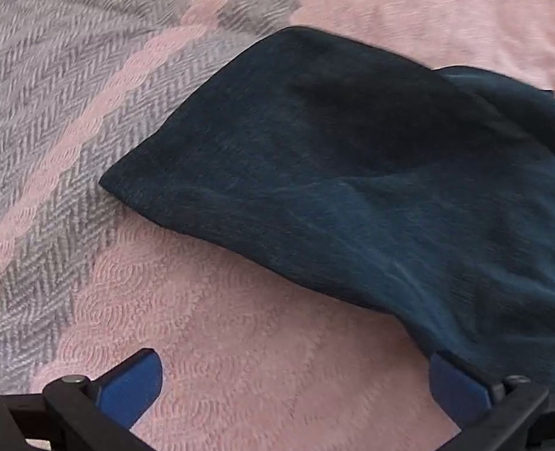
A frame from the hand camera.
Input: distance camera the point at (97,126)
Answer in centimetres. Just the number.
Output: 28.6
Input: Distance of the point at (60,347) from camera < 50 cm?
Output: yes
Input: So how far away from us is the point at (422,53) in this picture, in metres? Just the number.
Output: 0.307
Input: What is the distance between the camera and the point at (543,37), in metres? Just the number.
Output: 0.310
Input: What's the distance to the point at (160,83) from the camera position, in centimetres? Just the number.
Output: 29.9
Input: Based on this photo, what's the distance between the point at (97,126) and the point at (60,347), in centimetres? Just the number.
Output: 15.2
